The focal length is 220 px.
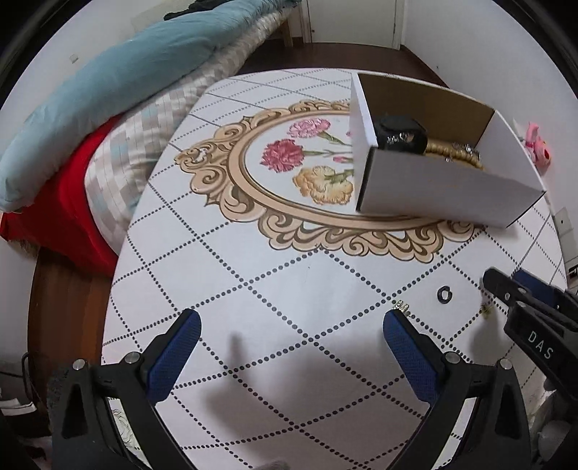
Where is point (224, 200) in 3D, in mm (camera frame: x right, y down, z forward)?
(-61, -42, 196)

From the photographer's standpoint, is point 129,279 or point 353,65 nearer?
point 129,279

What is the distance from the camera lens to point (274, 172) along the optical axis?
202 mm

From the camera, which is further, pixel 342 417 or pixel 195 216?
pixel 195 216

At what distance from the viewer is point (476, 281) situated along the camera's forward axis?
5.44 inches

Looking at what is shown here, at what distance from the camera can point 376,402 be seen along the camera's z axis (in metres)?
0.117

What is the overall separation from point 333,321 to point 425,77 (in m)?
1.857

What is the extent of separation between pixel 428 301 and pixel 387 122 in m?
0.140

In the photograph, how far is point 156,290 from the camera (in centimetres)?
16.8

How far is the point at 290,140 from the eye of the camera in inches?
8.58

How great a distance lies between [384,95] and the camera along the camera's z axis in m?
0.170

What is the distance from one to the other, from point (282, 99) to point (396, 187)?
21.6 centimetres

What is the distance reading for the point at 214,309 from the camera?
0.515 feet

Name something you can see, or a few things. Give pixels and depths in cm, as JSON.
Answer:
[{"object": "worktop", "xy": [253, 289], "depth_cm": 16.0}]

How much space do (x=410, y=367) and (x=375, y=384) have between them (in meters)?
0.064

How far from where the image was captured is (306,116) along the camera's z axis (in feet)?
0.766

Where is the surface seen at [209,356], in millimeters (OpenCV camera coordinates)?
(-60, 83, 143)

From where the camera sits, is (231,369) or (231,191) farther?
(231,191)
